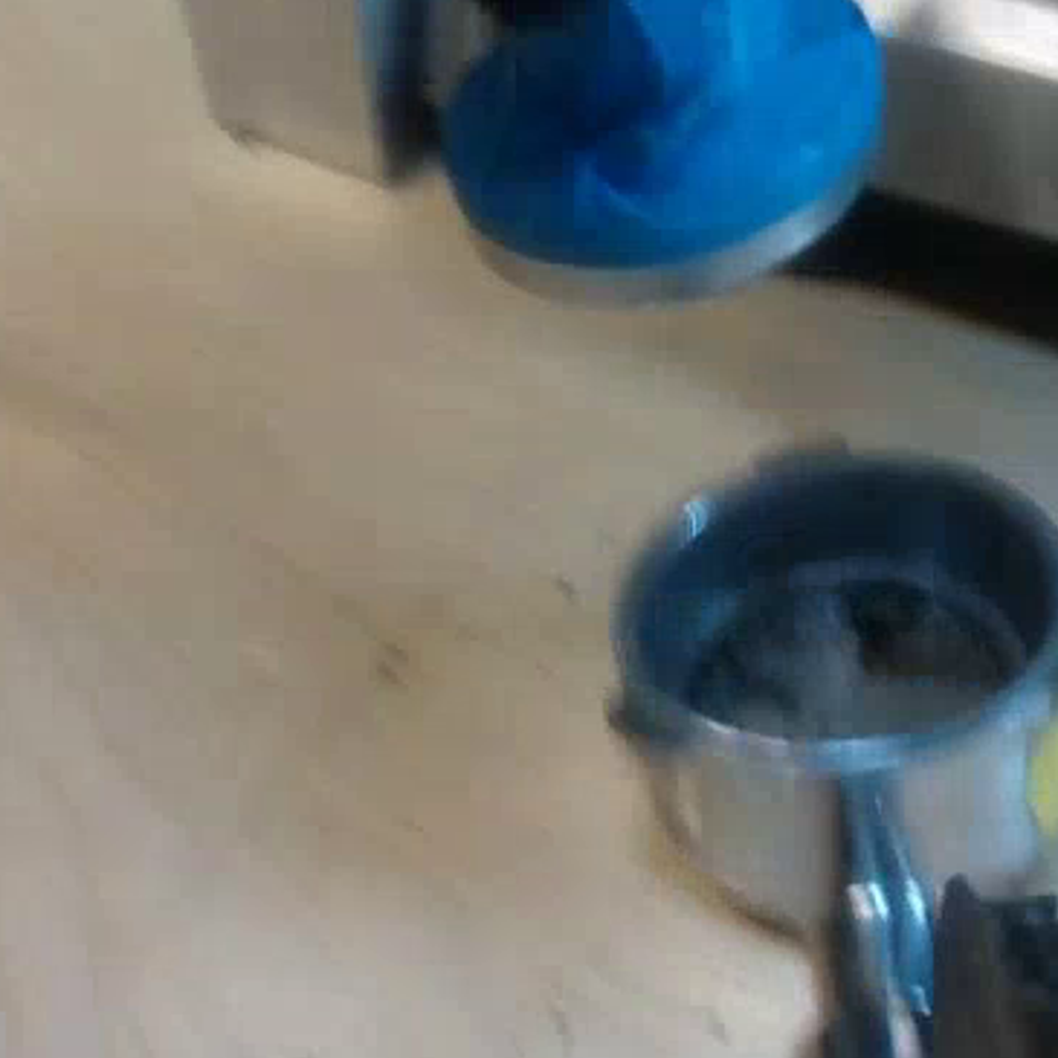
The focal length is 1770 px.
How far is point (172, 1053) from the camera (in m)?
0.249
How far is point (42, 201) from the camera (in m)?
0.396
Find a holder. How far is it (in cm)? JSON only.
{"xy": [871, 688], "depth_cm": 24.9}
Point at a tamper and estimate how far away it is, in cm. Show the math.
Position in the image: (668, 123)
Endpoints: (442, 147), (873, 147)
Size in the image = 873 - 442 = 431 px
Physical size: about 5.0 cm
Depth = focal length * physical size / size in the image = 1770 * 5.0 / 431 = 20.5 cm
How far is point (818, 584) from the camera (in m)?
0.256
